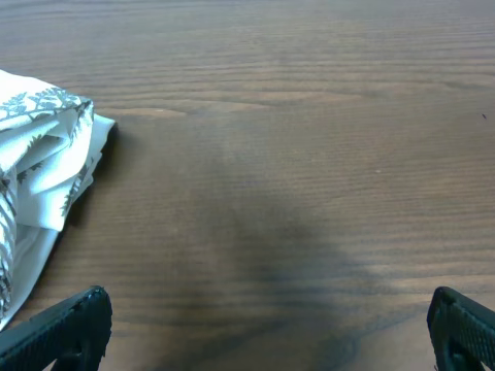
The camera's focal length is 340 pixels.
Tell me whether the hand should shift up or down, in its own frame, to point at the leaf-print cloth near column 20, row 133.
It's up in the gripper's frame.
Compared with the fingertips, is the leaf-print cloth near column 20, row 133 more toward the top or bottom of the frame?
The leaf-print cloth near column 20, row 133 is closer to the top edge than the fingertips.
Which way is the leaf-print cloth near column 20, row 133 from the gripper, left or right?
Easy: left.
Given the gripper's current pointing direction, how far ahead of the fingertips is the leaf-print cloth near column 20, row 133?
0.084 m.
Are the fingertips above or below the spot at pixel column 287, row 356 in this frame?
In the frame, the fingertips are above the spot at pixel column 287, row 356.
